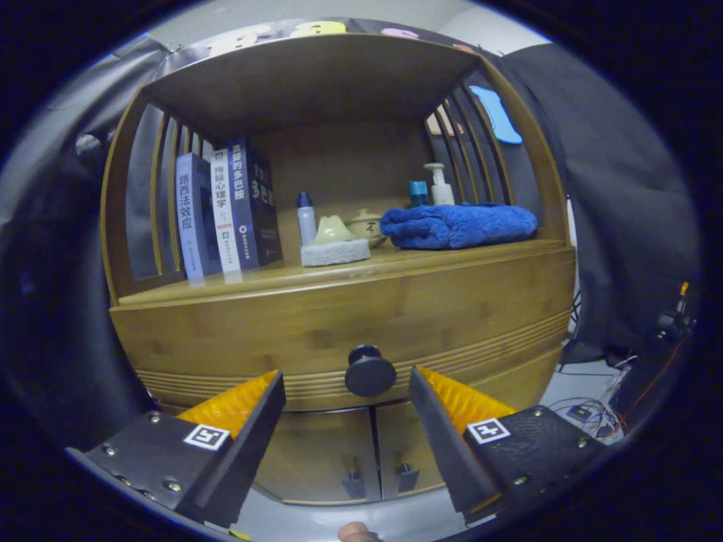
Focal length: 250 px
farther target (the round dark knob at 370,370, the blue towel at 458,226) - the blue towel
distance camera to the countertop at 251,279 - 206 millimetres
camera depth of point 354,262 - 240 millimetres
the sponge at 337,248 range from camera - 237 millimetres
point 387,215 range from camera - 365 millimetres
point 349,447 depth value - 211 millimetres
point 527,145 range from camera - 236 millimetres
point 181,427 vs point 221,277 nearer - point 181,427
